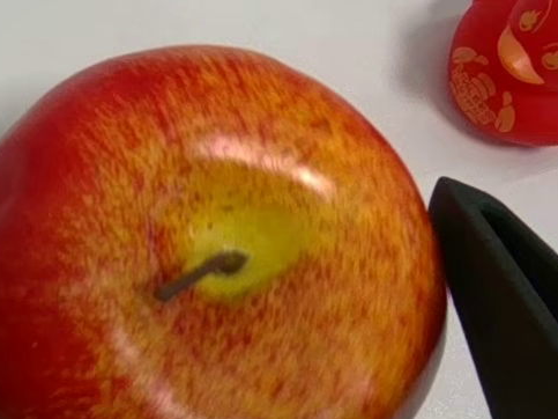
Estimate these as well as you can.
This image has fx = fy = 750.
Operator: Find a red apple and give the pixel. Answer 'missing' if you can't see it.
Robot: [195, 289]
